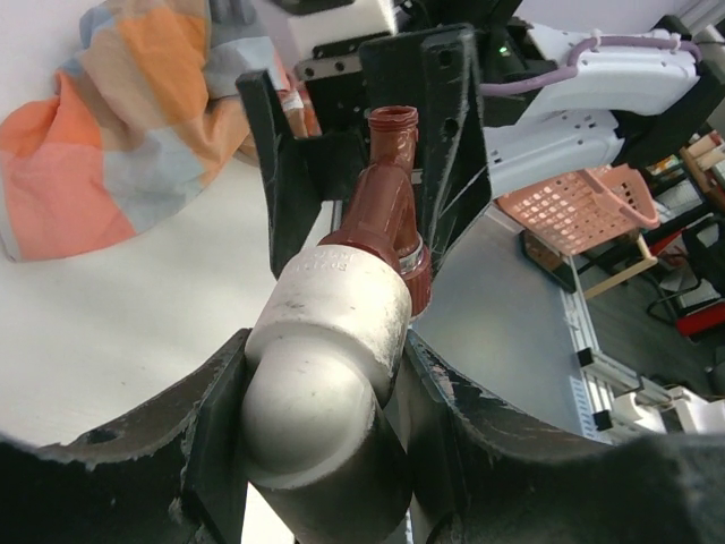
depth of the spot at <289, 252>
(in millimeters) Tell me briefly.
In camera coordinates, the spot at <289, 252> has a depth of 301 millimetres.
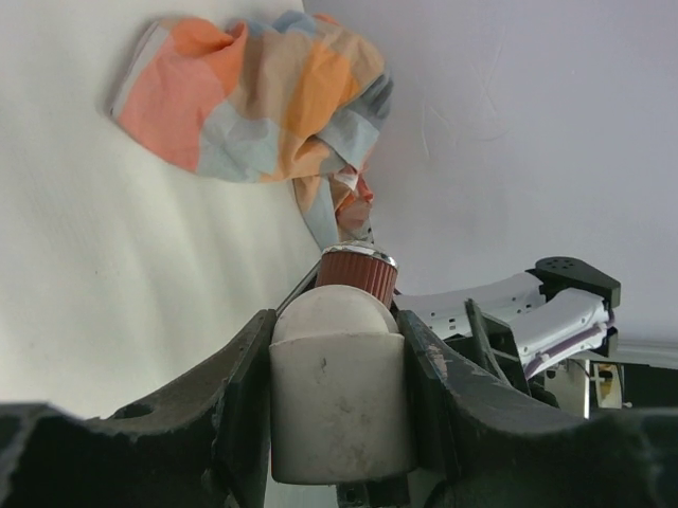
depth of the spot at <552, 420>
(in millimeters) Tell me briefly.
In camera coordinates, the spot at <552, 420> has a depth of 66 millimetres.
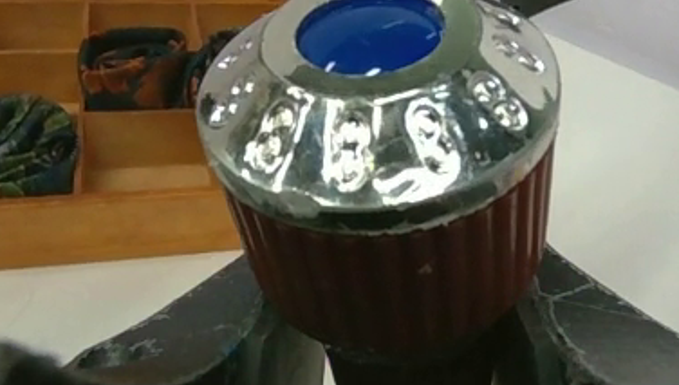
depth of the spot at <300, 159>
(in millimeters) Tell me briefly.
In camera coordinates, the spot at <300, 159> has a depth of 73 millimetres.
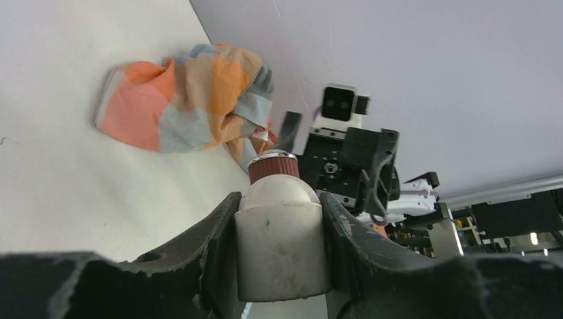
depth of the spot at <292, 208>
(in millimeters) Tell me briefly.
In camera coordinates, the spot at <292, 208> has a depth of 109 millimetres.
